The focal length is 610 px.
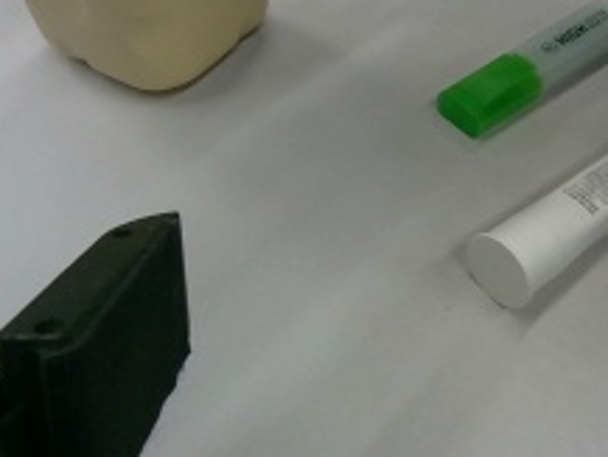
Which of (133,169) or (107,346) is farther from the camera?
(133,169)

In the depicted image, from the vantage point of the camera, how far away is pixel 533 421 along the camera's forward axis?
182 millimetres

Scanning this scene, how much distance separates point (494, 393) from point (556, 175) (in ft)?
0.327

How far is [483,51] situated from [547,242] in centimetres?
13.2

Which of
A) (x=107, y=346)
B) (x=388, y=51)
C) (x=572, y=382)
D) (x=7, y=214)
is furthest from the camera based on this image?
(x=388, y=51)

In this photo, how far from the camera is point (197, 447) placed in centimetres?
18.3

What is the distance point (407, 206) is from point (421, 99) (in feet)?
0.203

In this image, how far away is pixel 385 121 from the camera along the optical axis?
0.851ft

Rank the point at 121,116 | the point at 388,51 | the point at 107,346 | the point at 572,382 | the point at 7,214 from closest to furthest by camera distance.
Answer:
the point at 107,346 → the point at 572,382 → the point at 7,214 → the point at 121,116 → the point at 388,51

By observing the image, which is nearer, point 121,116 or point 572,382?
point 572,382

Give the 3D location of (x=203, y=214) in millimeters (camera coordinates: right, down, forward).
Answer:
(-37, -5, 233)

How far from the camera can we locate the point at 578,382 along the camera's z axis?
188 millimetres

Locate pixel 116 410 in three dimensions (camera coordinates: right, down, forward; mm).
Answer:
(-22, 22, 76)

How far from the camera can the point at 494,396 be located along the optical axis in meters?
0.187

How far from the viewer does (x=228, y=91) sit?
0.274 meters

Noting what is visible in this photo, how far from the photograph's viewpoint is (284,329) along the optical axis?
20.3 cm

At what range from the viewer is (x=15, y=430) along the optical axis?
68mm

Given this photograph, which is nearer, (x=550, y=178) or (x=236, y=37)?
(x=550, y=178)

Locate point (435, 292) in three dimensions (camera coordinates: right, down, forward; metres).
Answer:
(0.046, 0.022, 0.209)

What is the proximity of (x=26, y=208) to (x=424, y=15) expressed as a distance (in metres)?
0.206

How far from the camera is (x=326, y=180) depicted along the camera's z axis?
241 millimetres

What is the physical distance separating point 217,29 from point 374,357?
15.1 cm

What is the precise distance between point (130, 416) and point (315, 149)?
0.182 m
